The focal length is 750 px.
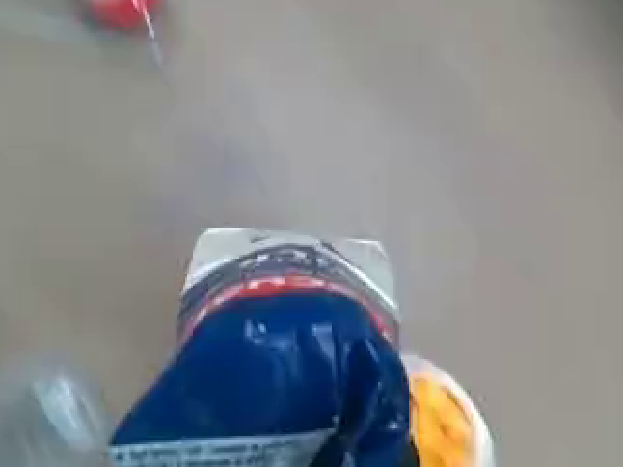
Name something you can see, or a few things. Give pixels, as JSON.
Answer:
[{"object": "milk carton", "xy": [278, 354]}]

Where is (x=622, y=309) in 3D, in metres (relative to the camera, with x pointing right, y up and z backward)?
(0.221, -0.054, -0.527)

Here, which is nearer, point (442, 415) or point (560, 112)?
point (442, 415)

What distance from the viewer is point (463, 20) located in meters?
0.520

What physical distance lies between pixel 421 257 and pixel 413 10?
0.172 metres

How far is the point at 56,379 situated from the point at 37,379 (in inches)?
0.61

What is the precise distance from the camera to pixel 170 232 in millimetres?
510

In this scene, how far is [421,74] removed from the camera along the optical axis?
0.518 m

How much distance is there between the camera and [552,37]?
523 mm

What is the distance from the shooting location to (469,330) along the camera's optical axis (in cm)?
52.2

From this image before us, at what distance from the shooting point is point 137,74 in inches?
19.98

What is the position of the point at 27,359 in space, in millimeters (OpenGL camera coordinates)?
(-192, -85, -505)

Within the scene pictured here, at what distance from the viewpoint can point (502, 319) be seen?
52.3cm

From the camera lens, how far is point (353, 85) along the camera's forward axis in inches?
20.31

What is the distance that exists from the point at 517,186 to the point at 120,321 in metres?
0.290

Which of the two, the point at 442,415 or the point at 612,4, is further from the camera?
the point at 612,4

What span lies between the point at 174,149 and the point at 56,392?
0.175 metres
